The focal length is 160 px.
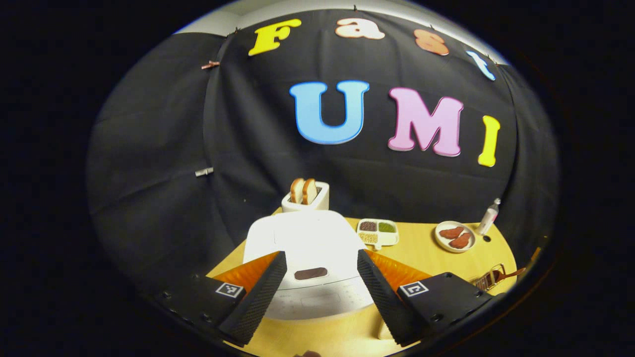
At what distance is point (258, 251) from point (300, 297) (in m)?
0.14

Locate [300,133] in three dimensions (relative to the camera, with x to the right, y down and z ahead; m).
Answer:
(-0.075, -0.237, 0.644)

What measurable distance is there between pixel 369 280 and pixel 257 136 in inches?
28.53

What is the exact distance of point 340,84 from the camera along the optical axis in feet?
1.71

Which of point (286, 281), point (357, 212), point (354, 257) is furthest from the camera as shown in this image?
point (357, 212)

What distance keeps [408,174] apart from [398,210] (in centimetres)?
18.9

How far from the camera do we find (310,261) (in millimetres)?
242

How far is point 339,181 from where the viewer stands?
674 mm

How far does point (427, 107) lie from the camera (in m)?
0.44

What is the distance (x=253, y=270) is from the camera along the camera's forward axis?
0.10m

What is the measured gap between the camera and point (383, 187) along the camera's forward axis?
627mm

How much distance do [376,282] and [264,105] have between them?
0.78 m

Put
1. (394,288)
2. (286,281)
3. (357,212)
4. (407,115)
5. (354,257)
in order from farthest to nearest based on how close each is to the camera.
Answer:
(357,212), (407,115), (354,257), (286,281), (394,288)

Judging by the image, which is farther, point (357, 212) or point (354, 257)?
point (357, 212)

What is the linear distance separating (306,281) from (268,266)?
0.13 metres

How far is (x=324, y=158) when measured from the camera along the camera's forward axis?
0.66 meters

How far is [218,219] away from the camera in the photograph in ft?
2.52

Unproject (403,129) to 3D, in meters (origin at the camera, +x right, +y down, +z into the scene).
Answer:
(0.331, -0.231, 0.523)

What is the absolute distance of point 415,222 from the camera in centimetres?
63.0

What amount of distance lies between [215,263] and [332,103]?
1.21m

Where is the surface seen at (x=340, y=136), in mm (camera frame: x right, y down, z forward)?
(89, -209, 607)

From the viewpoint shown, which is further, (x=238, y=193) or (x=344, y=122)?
(x=238, y=193)
